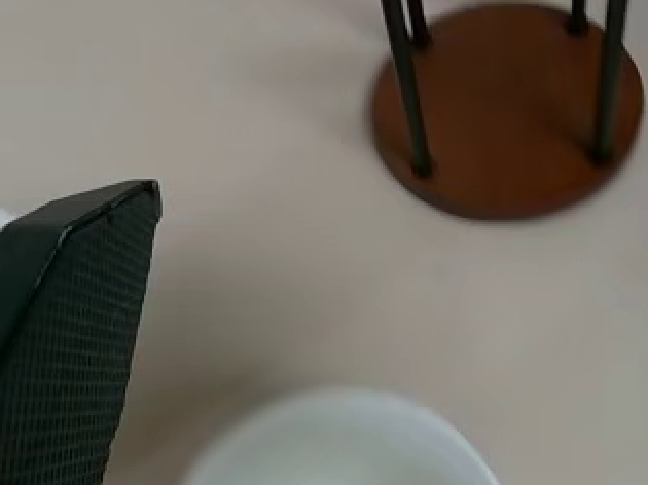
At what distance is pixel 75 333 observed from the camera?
0.077 m

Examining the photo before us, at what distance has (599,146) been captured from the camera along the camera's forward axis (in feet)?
0.979

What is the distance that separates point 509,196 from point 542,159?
2.1cm

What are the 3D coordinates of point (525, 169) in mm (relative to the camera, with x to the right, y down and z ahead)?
(76, -28, 304)

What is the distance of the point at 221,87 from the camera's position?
0.343 meters

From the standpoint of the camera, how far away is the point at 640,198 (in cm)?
30.3

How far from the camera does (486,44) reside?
0.336 m

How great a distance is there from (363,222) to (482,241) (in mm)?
45

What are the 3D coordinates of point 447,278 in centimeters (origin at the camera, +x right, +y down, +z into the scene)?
(4.4, 1.3, 29.5)

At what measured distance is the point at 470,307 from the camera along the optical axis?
28.9cm

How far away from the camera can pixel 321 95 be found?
1.104 ft

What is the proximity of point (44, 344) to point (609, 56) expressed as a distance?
0.817 feet

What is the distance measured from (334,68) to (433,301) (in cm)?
11.3

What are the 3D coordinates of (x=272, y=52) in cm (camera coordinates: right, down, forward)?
(-2.2, -8.3, 34.9)

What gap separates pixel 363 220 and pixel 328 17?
0.104 m

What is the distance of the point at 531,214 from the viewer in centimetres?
29.8

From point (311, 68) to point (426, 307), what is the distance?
11.8 centimetres

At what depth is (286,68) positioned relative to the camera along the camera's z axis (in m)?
0.344
